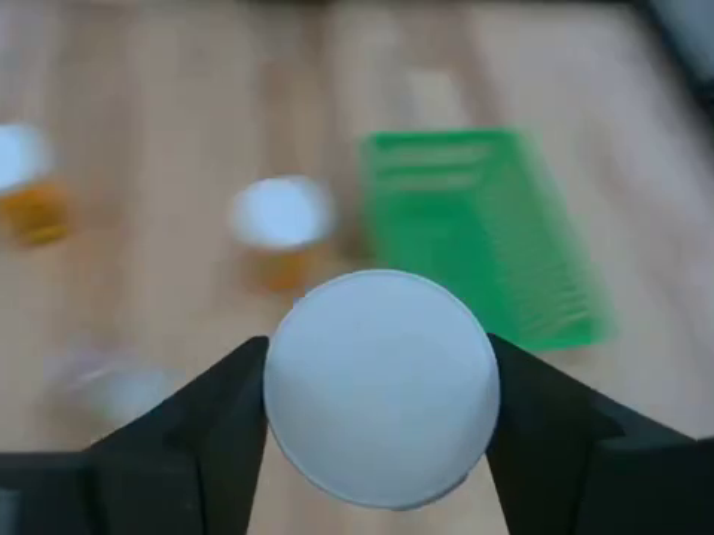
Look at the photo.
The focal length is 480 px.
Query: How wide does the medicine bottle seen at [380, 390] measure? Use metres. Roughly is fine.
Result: Approximately 0.04 metres.
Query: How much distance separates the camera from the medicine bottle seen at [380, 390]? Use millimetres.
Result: Estimated at 85 millimetres.
